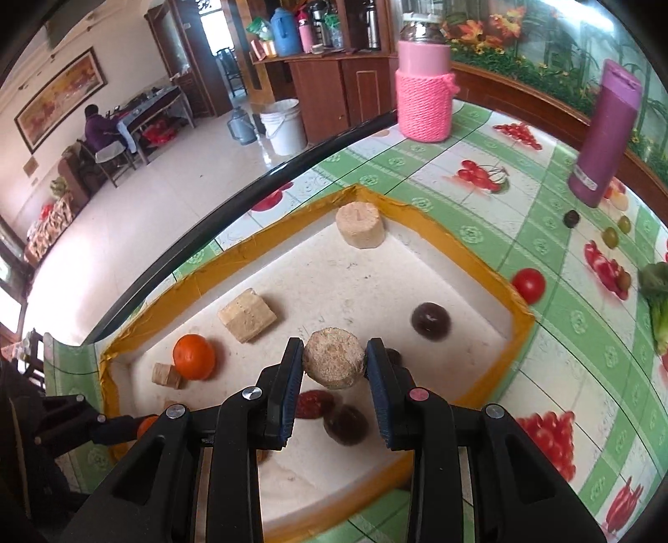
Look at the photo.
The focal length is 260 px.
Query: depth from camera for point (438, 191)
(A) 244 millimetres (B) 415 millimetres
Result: A
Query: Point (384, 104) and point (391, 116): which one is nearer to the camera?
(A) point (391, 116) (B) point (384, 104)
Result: A
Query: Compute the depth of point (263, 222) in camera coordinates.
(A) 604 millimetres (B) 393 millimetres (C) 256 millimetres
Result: C
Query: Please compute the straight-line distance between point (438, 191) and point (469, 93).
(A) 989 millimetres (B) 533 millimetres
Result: A
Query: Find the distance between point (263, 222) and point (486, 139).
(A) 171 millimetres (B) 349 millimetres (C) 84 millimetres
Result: B
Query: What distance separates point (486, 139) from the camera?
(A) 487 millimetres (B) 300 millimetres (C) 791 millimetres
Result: B
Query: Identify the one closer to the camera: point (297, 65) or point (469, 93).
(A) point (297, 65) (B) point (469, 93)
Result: B
